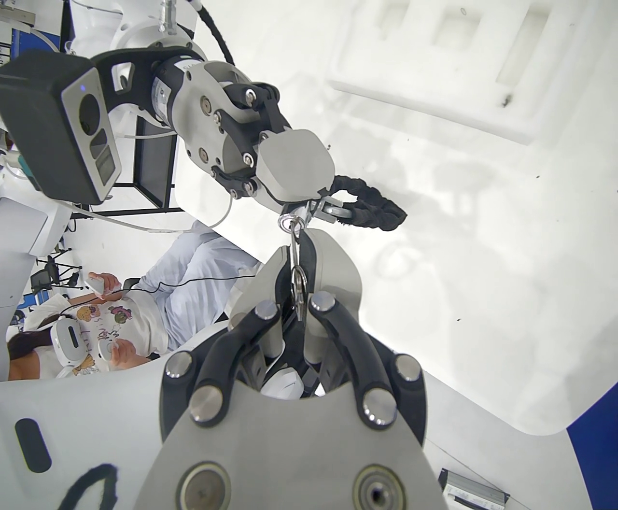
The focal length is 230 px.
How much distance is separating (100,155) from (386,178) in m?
0.369

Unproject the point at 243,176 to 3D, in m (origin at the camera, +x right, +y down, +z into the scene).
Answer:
(-0.046, -0.055, 0.178)

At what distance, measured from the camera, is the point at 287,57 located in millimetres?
428

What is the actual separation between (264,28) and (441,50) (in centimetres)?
35.2

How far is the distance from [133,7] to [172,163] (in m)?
0.975

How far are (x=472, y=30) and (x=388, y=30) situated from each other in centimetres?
11.1

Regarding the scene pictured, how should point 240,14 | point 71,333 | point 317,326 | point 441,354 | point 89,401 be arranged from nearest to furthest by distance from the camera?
point 317,326 → point 89,401 → point 441,354 → point 240,14 → point 71,333

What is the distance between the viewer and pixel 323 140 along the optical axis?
427 millimetres

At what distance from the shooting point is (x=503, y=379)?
33.6cm

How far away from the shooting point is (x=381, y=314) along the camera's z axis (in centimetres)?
42.8

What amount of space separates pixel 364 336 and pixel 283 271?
48mm

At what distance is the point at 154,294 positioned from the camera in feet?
3.044

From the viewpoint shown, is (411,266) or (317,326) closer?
(317,326)

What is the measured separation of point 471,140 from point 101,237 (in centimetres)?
341.6

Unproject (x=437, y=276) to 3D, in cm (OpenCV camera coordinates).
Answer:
(21.9, 4.7, 36.6)

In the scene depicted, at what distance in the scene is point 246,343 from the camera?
0.246ft

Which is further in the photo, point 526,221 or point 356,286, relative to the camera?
point 526,221

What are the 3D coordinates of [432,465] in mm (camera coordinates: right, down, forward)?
(638, 1064, 1036)

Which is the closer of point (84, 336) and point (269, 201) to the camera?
point (269, 201)

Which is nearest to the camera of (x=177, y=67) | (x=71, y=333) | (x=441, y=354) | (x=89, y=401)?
(x=177, y=67)

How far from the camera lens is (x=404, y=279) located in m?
0.395

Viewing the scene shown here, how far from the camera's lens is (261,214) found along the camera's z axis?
538 mm

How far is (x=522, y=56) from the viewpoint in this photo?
241 mm
